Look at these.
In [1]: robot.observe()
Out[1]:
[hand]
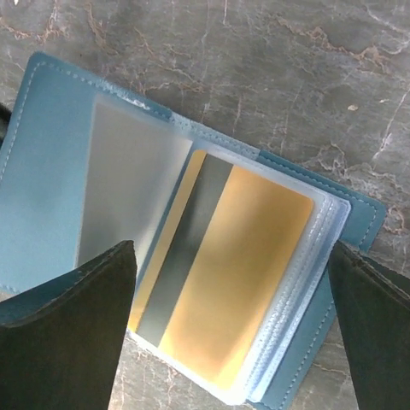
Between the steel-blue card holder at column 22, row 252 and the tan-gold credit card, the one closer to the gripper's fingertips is the tan-gold credit card.
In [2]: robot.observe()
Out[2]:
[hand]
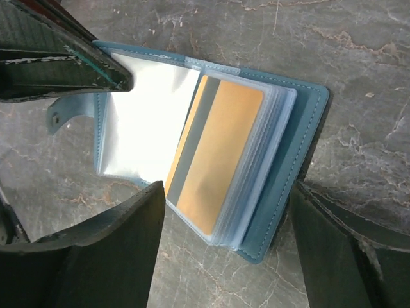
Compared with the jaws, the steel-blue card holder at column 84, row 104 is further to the left in the image.
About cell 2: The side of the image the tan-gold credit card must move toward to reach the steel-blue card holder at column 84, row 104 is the left.
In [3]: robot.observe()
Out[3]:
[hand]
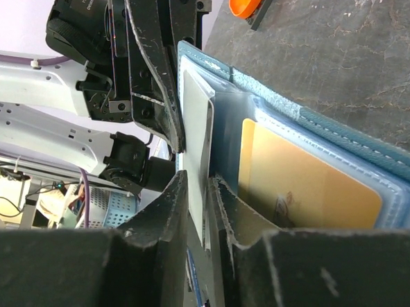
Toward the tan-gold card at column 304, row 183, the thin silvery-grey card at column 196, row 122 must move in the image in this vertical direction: down.
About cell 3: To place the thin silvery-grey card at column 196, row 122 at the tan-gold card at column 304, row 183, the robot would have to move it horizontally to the right in the image.
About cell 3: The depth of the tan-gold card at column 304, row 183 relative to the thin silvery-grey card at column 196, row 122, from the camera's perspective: closer.
